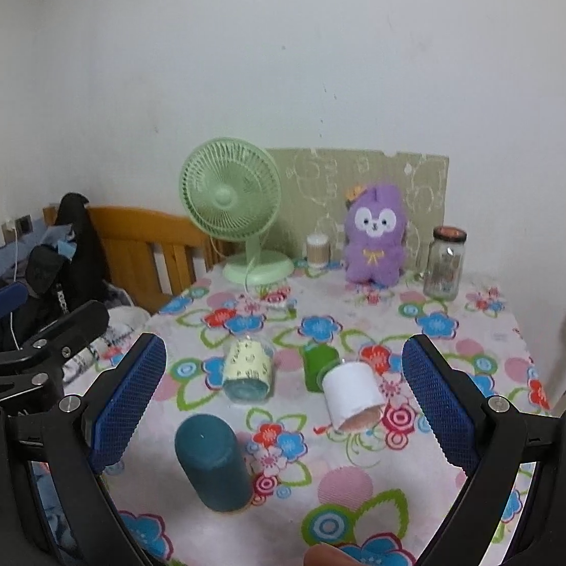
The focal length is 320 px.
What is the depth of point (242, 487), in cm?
22.3
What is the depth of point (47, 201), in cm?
114.2
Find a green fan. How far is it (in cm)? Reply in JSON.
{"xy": [230, 181], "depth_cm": 58.8}
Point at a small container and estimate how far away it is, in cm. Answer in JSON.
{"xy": [443, 271], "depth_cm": 57.6}
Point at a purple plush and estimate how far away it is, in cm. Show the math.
Position in the image: (375, 222)
Opposite edges: (346, 232), (402, 236)
Apparent size = √((402 - 346)² + (236 - 232)²) = 56 px
Real size ≈ 12.5 cm
Depth = focal length × real size / apparent size = 320 × 12.5 / 56 = 71.4 cm
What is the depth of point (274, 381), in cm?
42.4
